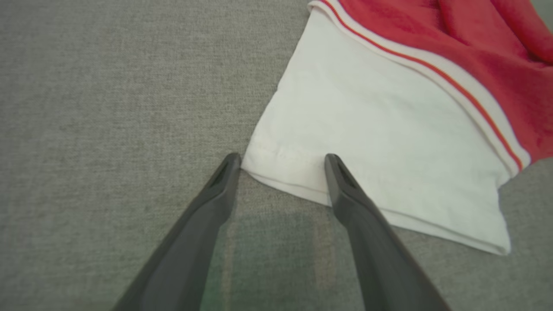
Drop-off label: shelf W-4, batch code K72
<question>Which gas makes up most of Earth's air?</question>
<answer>Nitrogen</answer>
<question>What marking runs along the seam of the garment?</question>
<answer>A thin red stripe runs along a white band where the white and red fabric meet.</answer>
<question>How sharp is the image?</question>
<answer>The image is rather soft and slightly blurry, especially around the edges.</answer>
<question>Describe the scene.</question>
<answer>A red and white piece of clothing lies on a grey woven surface. Two dark gripper fingers reach in from the bottom, with their tips at the edge of the white fabric.</answer>
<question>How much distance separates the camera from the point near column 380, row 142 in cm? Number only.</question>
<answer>11.0</answer>
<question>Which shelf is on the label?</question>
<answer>The label says shelf W-4.</answer>
